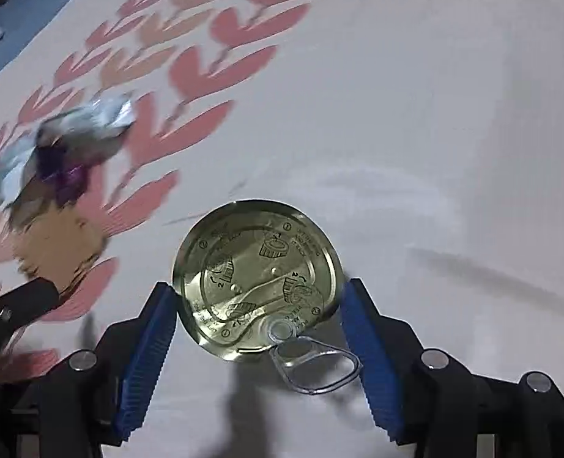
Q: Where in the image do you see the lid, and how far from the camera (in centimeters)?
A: (258, 288), 12.1 cm
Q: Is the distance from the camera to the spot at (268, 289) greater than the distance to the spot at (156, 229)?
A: No
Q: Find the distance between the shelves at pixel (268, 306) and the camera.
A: Not in the image
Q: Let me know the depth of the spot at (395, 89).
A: Approx. 22.6 cm
